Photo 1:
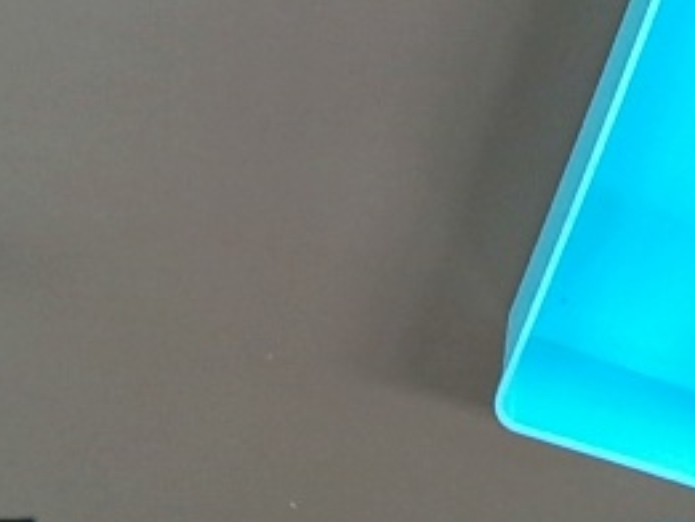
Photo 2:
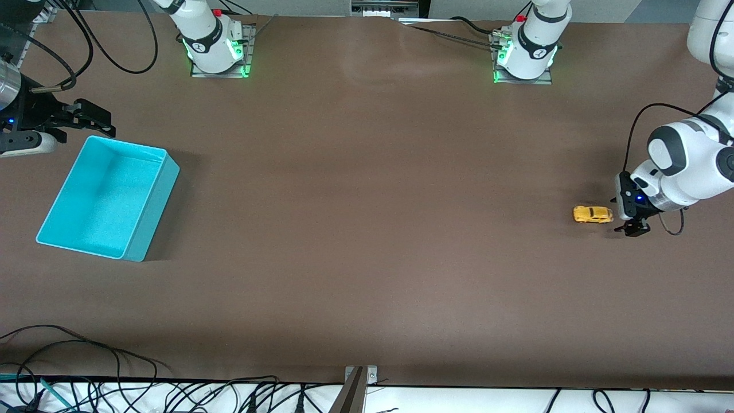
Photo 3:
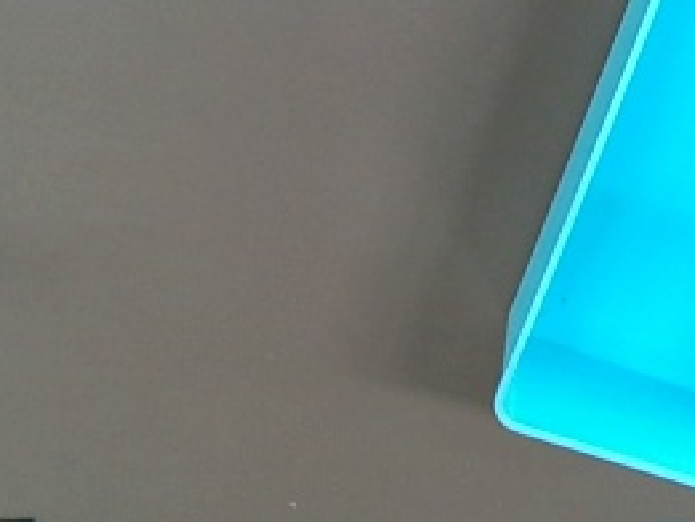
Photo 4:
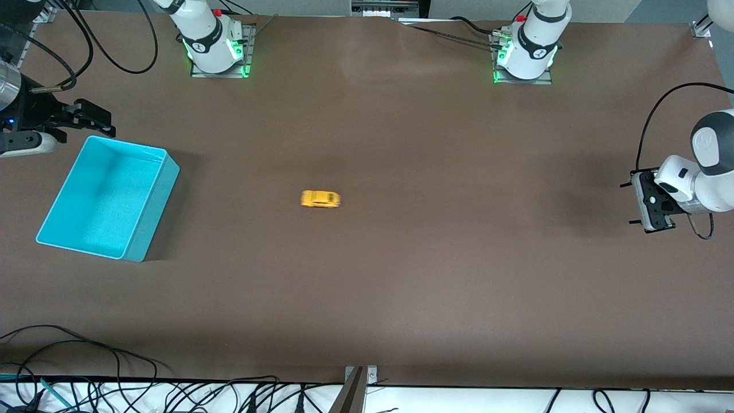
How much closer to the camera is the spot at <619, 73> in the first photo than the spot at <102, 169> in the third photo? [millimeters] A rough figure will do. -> 134mm
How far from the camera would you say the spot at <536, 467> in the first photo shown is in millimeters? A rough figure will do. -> about 615mm
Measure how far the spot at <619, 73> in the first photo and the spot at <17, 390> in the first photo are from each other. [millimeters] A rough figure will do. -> about 399mm
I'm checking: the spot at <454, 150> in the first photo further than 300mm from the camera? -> yes
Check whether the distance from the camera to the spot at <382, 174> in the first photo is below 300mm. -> no
